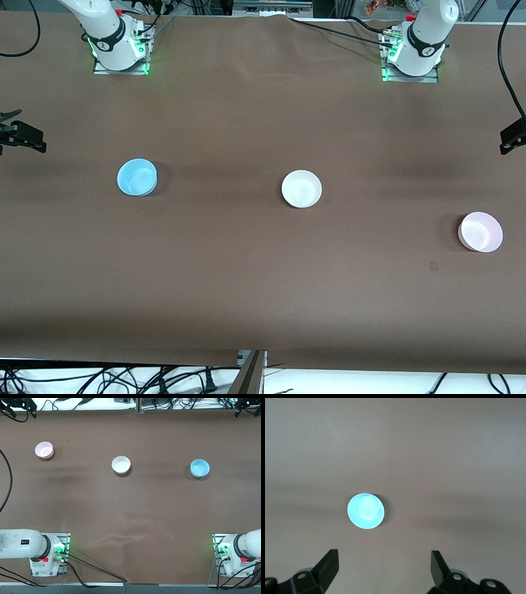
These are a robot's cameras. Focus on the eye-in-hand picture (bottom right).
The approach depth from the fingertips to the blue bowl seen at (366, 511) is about 38.1 centimetres.
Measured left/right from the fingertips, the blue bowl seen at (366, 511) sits 8.8 centimetres to the left.
